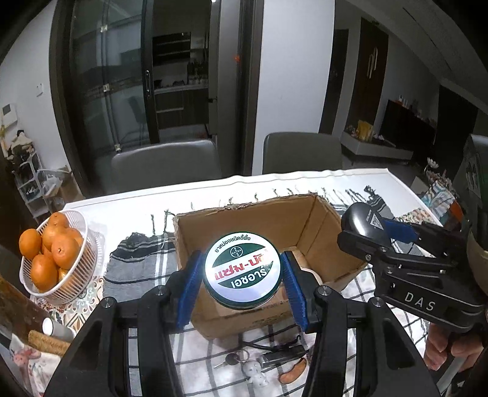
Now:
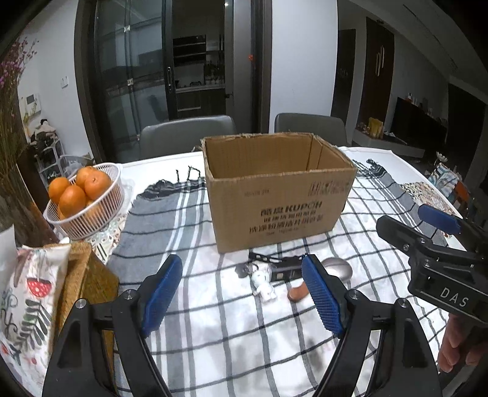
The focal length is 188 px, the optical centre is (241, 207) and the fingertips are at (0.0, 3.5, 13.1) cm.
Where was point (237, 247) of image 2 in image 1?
[224, 332]
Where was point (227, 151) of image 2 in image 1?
[209, 226]
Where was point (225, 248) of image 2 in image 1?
[213, 335]
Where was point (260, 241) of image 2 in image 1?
[249, 323]
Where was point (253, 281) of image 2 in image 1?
[245, 372]
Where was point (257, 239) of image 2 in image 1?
[246, 322]
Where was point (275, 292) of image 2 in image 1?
[267, 379]
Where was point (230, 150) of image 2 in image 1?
[212, 224]
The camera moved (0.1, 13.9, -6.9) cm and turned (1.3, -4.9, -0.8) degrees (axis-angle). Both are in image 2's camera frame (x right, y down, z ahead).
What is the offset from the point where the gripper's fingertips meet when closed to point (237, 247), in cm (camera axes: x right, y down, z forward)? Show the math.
Same point in image 1: (224, 332)
Lens distortion: too large to triangulate
Depth by eye ≈ 31.0 cm
Right of the camera = (x - centre x) * depth / focal length = (237 - 241) * 31.0 / 188 = -0.7 cm
Down from the camera = (y - centre y) * depth / focal length = (247 - 207) * 31.0 / 188 = 6.6 cm
From the fingertips = (right, down, depth) - fingertips = (-0.7, 6.6, 31.0) - (0.0, 3.5, 13.1) = (-0.7, 3.1, 17.9) cm
Between the fingers? no
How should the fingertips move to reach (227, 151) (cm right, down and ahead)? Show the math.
Same point in image 1: (209, 226)
Lens distortion: small
Corrected for the turn = (209, 226) rotated by (-1.3, 4.9, 0.8) degrees = (225, 230)
Parallax in y = 230 - 151 = 79 px
Pixels from centre = 230 - 207 = 23 px
Depth = (focal length * move down - pixels from centre * move ahead) / parallax = (188 * 13.9 - 23 * (-6.9)) / 79 = (2613.2 - (-158.7)) / 79 = 2771.9 / 79 = 35.1 cm
Right of the camera ≈ -2.7 cm
Down from the camera ≈ -10.9 cm
From the fingertips = (right, down, depth) - fingertips = (-2.7, -10.9, 35.1) - (0.0, 3.5, 13.1) = (-2.7, -14.4, 22.0) cm
Between the fingers? no
